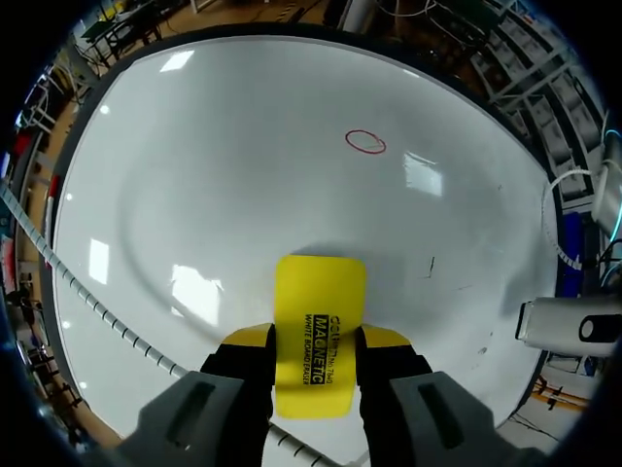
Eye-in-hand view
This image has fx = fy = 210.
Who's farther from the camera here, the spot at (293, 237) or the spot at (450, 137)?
The spot at (450, 137).
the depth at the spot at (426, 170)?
Approximately 6.1 inches.
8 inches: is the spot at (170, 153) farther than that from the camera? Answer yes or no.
No.
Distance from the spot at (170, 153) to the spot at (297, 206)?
Approximately 4.7 inches.
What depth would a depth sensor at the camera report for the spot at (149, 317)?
Approximately 4.4 inches.
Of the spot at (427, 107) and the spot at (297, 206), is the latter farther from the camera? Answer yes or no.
No.
